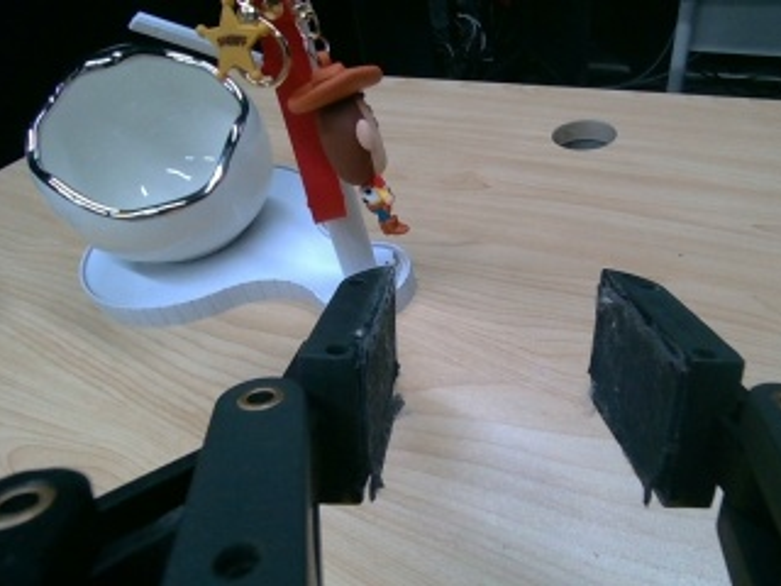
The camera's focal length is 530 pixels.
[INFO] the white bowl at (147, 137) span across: 13.1 centimeters.
